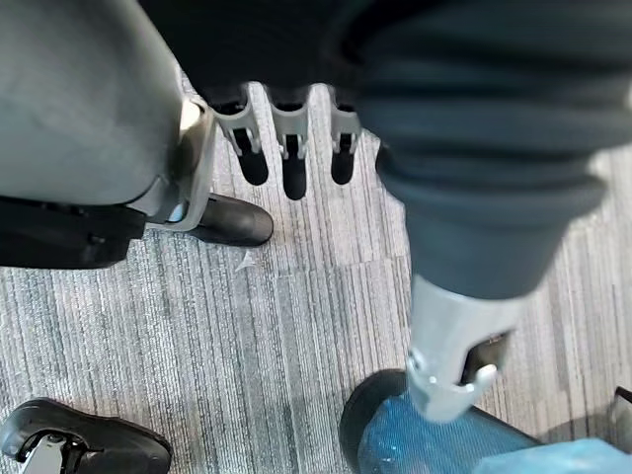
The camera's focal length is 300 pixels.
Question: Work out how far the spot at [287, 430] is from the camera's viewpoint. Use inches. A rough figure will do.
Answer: 18 inches from the camera.

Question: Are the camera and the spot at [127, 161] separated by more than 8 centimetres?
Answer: yes

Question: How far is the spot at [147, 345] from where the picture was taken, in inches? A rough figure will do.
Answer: It's 16 inches away.

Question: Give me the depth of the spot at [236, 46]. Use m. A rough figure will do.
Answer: 0.06 metres from the camera.

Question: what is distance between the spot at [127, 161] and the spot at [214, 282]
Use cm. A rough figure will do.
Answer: About 32 centimetres.

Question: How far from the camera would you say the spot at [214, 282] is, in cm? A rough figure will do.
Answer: Looks like 43 centimetres.

